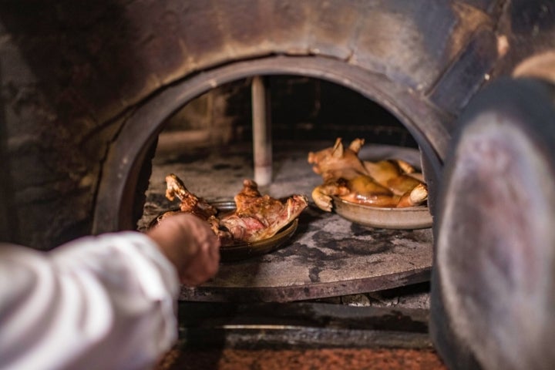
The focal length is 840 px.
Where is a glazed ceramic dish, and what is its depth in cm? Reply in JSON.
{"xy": [384, 215], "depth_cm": 245.9}
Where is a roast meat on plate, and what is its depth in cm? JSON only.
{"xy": [245, 213], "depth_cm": 232.9}
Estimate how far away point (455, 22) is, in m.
1.804
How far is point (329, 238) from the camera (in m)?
2.446
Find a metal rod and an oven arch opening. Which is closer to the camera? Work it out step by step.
Metal rod: pixel (261, 132), depth ≈ 291.7 cm
Oven arch opening: pixel (277, 65), depth ≈ 192.1 cm
Comparison: 192.1 < 291.7
Closer to the camera: oven arch opening
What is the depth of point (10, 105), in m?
1.860
